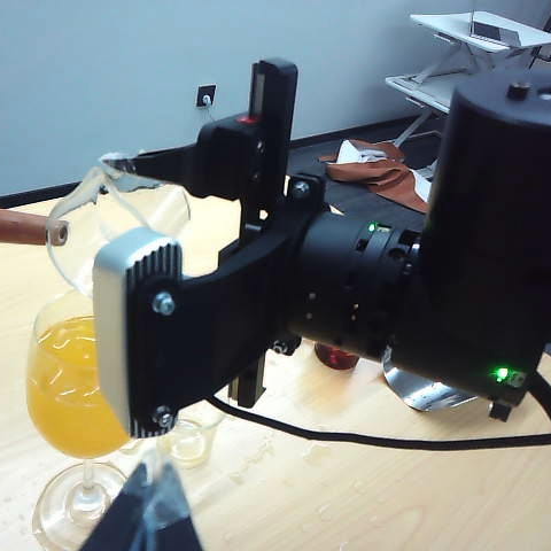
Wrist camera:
Along the camera's viewing axis, the goblet at (72, 392) is 285 millimetres out.
The goblet at (72, 392) is positioned to the gripper's left.
